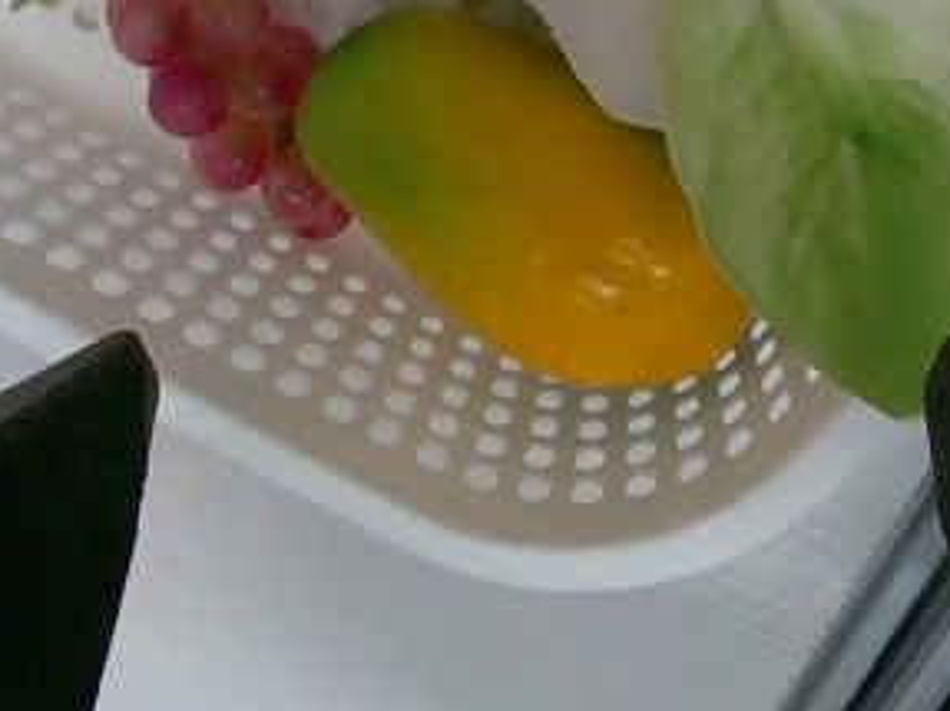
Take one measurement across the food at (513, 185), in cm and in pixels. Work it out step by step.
Real size ≈ 10.7 cm
Edge pixels: (358, 31), (702, 374)
Apparent size = √((702 - 358)² + (374 - 31)²) = 486 px
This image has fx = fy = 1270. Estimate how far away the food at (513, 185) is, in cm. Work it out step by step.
Distance from the camera = focal length × real size / apparent size = 1270 × 10.7 / 486 = 28.0 cm
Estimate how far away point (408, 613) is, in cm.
38.6
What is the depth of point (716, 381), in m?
0.278
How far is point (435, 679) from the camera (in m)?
0.389
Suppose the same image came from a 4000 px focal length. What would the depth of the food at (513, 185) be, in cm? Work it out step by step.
Distance from the camera = focal length × real size / apparent size = 4000 × 10.7 / 486 = 88.1 cm
